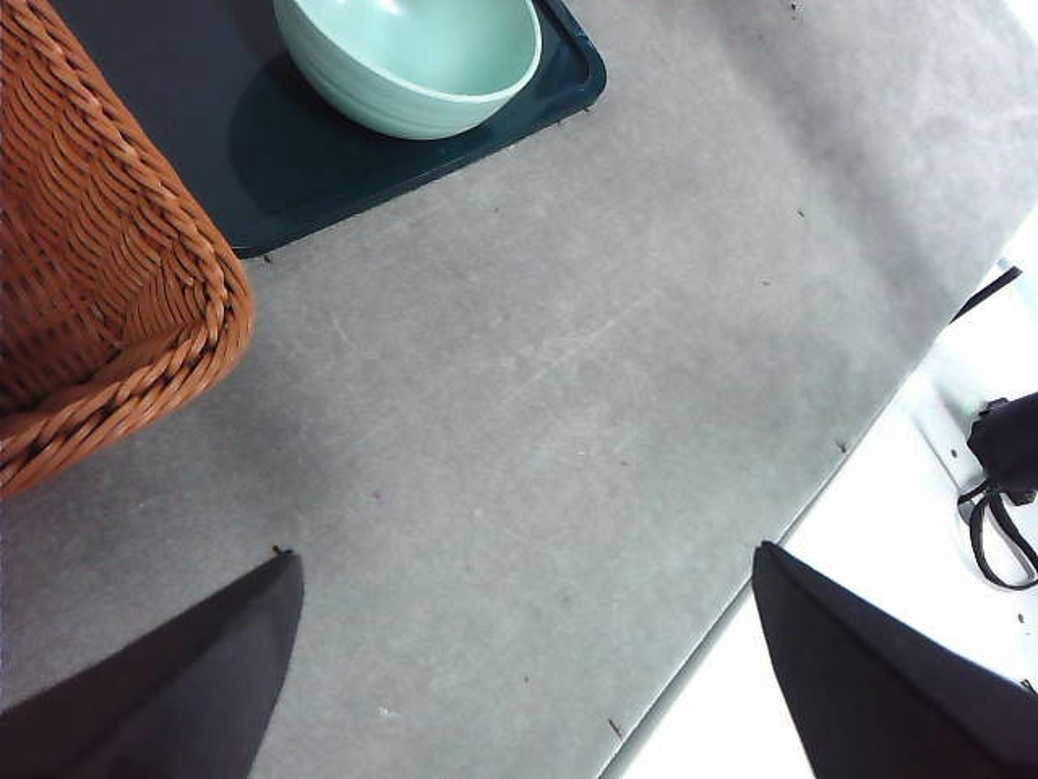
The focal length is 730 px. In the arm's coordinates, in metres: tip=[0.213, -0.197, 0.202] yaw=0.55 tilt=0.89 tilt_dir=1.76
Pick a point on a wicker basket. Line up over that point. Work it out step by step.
Wicker basket: at (127, 299)
Spot straight below the gripper: (340, 668)
Error right in the image ≈ -0.092 m
Error up in the image ≈ 0.115 m
Image right, in the arm's axes = (cos(yaw), sin(yaw)) = (cos(0.55), sin(0.55)) = (0.853, 0.523)
Image up, in the arm's axes = (-sin(yaw), cos(yaw)) = (-0.523, 0.853)
Move = error right · image right + error up · image up = -0.092 · (0.853, 0.523) + 0.115 · (-0.523, 0.853) = (-0.139, 0.050) m
Goal = tip + move = (0.213, -0.197) + (-0.139, 0.050) = (0.074, -0.147) m
Length of the move = √((-0.139)² + 0.050²) = 0.148 m
Lined up to begin with (within 0.02 m)? 0.148 ≥ 0.02, so no
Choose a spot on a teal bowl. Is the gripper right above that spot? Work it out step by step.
Teal bowl: at (433, 44)
Spot straight below the gripper: (340, 668)
Error right in the image ≈ 0.009 m
Error up in the image ≈ 0.298 m
Image right, in the arm's axes = (cos(yaw), sin(yaw)) = (cos(0.55), sin(0.55)) = (0.853, 0.523)
Image up, in the arm's axes = (-sin(yaw), cos(yaw)) = (-0.523, 0.853)
Move = error right · image right + error up · image up = 0.009 · (0.853, 0.523) + 0.298 · (-0.523, 0.853) = (-0.148, 0.259) m
Goal = tip + move = (0.213, -0.197) + (-0.148, 0.259) = (0.065, 0.062) m
Length of the move = √((-0.148)² + 0.259²) = 0.298 m
Lined up (within 0.02 m)? 0.298 ≥ 0.02, so no
